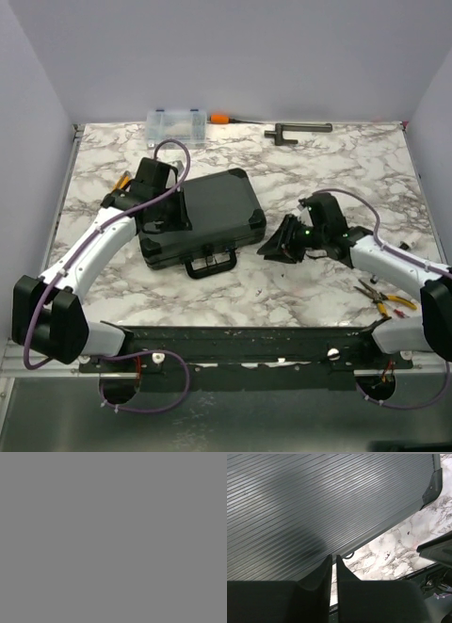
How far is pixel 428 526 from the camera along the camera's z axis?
38.6 centimetres

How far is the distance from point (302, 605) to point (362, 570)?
0.312m

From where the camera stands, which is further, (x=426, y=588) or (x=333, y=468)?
(x=426, y=588)

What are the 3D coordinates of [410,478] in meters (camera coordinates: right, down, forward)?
(0.095, -0.084, 0.186)

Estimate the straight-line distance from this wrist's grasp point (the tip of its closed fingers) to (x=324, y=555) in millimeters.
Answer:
25

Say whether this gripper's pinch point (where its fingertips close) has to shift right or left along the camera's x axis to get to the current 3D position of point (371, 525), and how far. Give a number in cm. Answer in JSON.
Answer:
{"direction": "right", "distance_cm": 4.7}

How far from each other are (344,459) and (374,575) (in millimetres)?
298

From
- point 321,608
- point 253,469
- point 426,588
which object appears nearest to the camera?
point 321,608

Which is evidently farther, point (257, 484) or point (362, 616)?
point (257, 484)

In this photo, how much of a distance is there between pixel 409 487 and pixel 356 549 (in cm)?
11.3

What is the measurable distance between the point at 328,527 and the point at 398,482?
112mm

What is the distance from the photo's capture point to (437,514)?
385 millimetres

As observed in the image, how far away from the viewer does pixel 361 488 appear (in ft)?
0.538

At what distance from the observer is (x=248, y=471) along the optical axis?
4.69 inches

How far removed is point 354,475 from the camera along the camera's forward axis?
15.6 centimetres

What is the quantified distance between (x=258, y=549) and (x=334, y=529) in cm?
8.3

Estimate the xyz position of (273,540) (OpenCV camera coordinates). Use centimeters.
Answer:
(-6.9, 0.1, 14.1)

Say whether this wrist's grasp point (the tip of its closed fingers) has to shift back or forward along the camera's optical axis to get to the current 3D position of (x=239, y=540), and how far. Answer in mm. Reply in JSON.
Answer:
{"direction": "back", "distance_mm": 19}

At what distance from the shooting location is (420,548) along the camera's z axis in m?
0.266

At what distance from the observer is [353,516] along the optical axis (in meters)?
0.171

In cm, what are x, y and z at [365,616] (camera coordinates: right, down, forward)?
(0.5, 1.6, 3.0)

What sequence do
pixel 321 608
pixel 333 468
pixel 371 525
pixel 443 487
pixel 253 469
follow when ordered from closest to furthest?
pixel 321 608
pixel 253 469
pixel 333 468
pixel 371 525
pixel 443 487

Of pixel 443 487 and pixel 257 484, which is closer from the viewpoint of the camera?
pixel 257 484

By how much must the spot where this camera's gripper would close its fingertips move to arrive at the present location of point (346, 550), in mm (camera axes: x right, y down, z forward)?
(15, -5, 35)

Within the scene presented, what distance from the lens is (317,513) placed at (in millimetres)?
152

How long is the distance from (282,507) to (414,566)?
1.390ft

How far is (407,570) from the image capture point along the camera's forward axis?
418 mm
